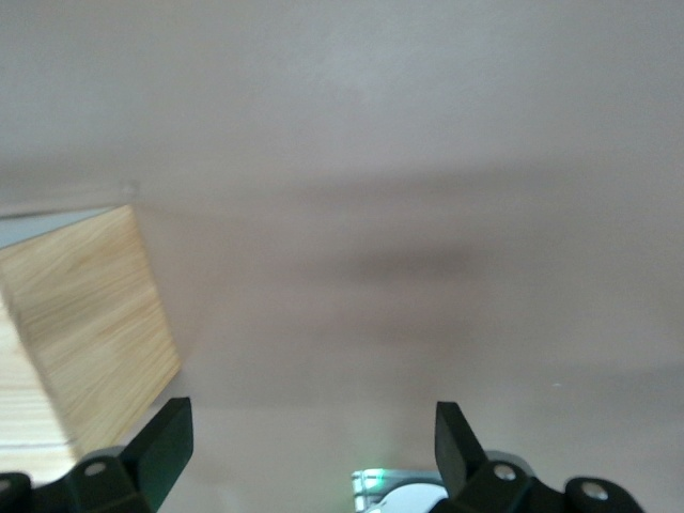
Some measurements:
(1) Give me the range from the camera to pixel (x=627, y=353). Use inches. Leave out the unit.
Solution: 20.2
(2) Could you work out the distance between pixel (x=169, y=259) and pixel (x=563, y=415)? Use inches. Leave out the unit.
Solution: 22.7
(3) Under 24 in from the camera, pixel (x=307, y=36)? Return a boolean.
Solution: true
(4) Compare the depth of pixel (x=304, y=56) and pixel (x=563, y=415). Which is farther?
Solution: pixel (x=563, y=415)
(5) How far is pixel (x=405, y=242) from where the picture was taken? Use inches. Leave out the unit.
Solution: 19.8
(6) What is the distance between pixel (x=640, y=420) and pixel (x=307, y=36), measured point to point? Use inches. Leave out the unit.
Solution: 25.0
(7) From this vantage point, how far off is pixel (x=640, y=420)? Use inches. Leave out the unit.
Solution: 21.5
